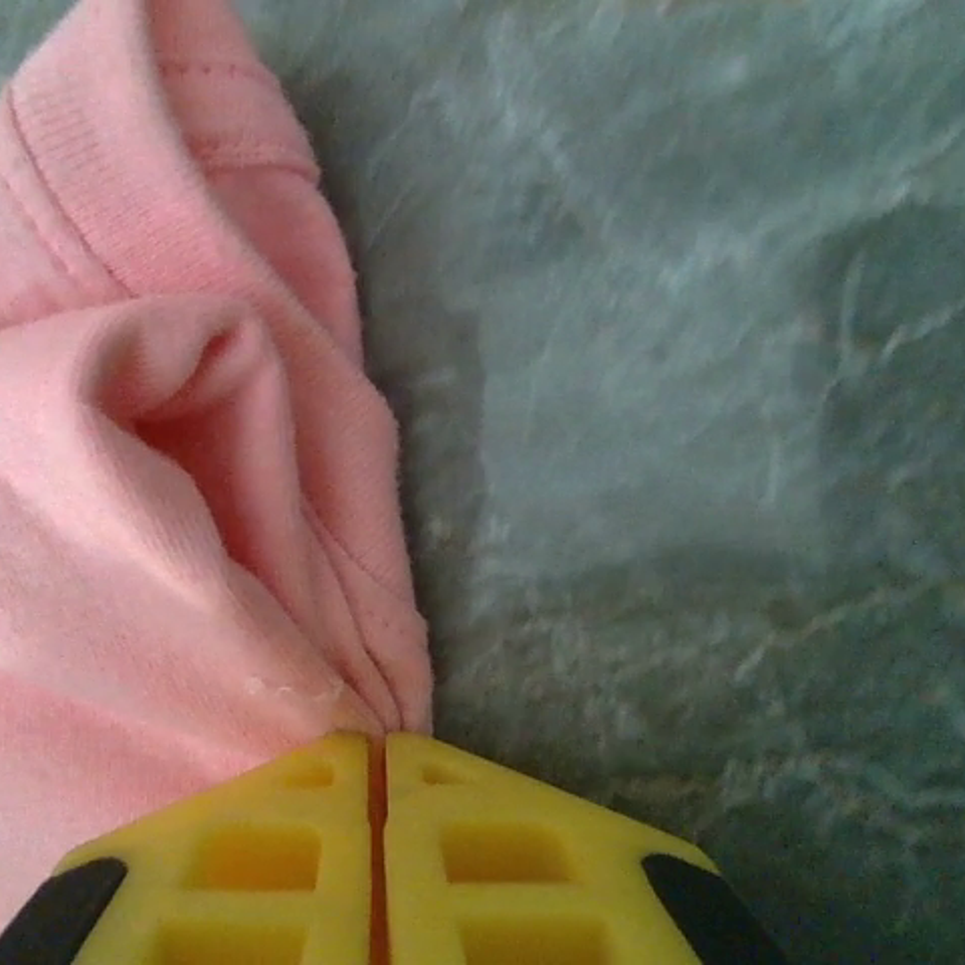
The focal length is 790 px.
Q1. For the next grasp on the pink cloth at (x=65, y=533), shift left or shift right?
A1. left

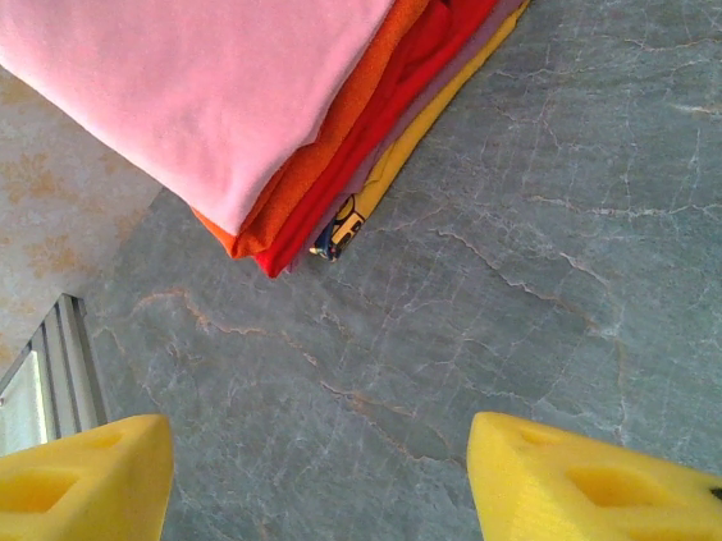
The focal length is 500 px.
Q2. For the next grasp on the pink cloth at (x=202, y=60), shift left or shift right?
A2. left

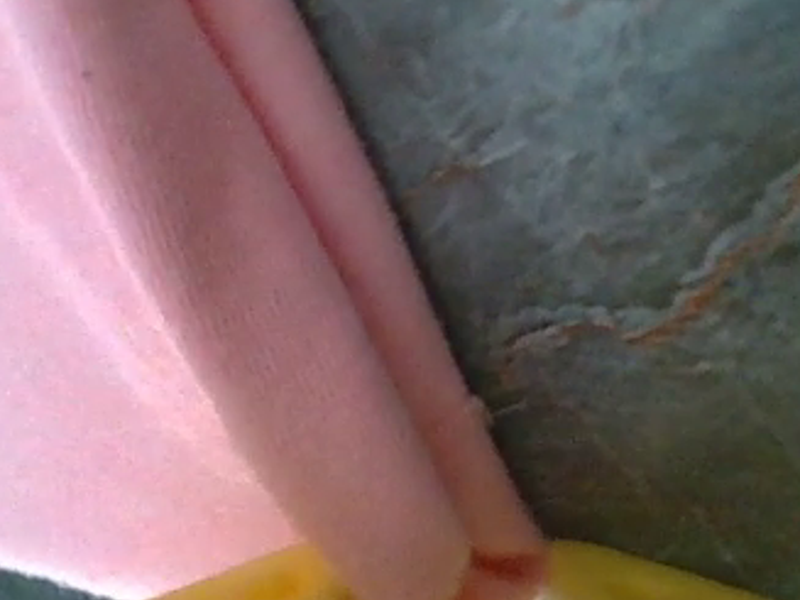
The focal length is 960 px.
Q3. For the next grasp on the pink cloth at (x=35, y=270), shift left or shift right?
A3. left

